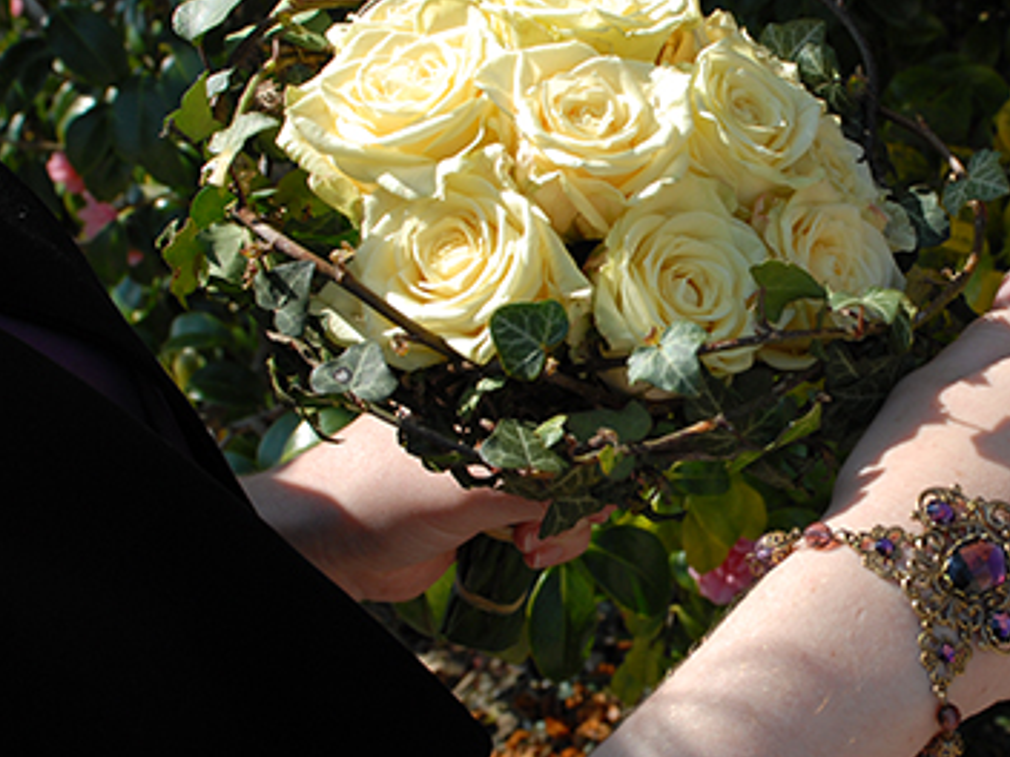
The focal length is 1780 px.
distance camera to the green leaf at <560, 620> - 82 centimeters.
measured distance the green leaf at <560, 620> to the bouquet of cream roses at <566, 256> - 33 centimeters.
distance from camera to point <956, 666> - 56 centimeters.
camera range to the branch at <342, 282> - 53 centimeters.
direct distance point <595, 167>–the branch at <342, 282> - 8 centimeters.
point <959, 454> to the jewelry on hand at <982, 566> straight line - 4 centimeters.
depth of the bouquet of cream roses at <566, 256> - 52 centimeters.
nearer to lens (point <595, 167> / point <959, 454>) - Point <595, 167>.
